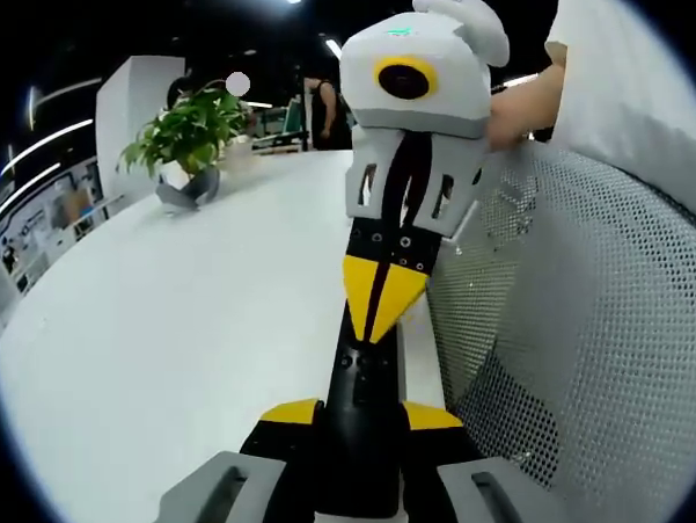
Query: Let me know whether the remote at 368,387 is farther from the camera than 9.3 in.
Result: no
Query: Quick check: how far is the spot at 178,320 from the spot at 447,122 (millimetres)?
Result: 256 mm
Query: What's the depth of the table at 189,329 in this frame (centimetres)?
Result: 17.4 cm
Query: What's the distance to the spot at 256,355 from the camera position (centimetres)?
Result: 15.6 cm
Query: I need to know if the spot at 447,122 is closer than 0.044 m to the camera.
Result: no
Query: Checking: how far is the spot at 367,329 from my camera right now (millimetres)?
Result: 146 mm
